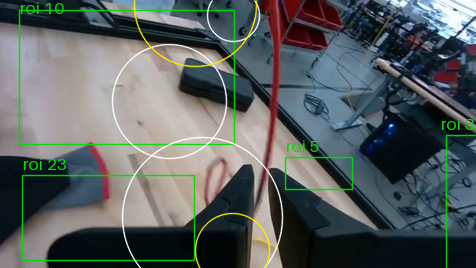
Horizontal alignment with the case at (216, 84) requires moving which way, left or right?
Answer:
Left.
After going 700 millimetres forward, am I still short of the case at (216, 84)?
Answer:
No.
